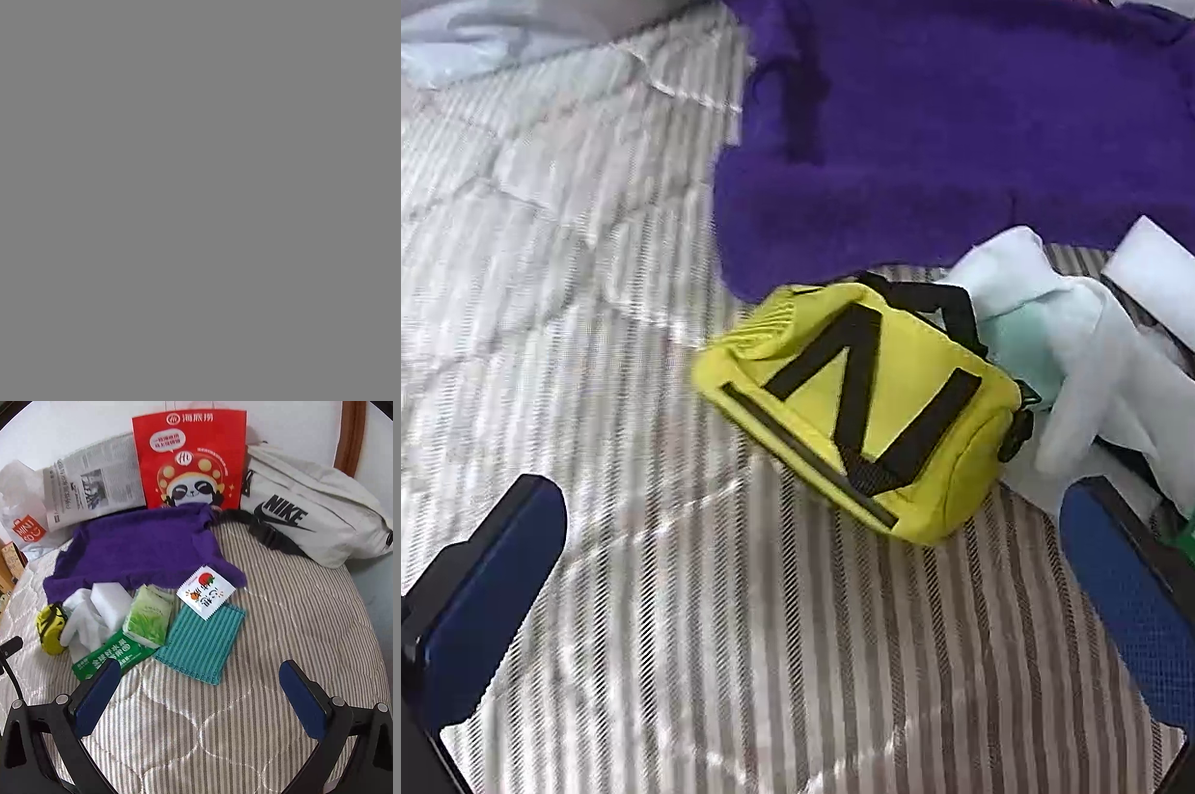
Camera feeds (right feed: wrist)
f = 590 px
> Does the yellow pouch at pixel (x=874, y=404) stretch wider than 20 cm?
No
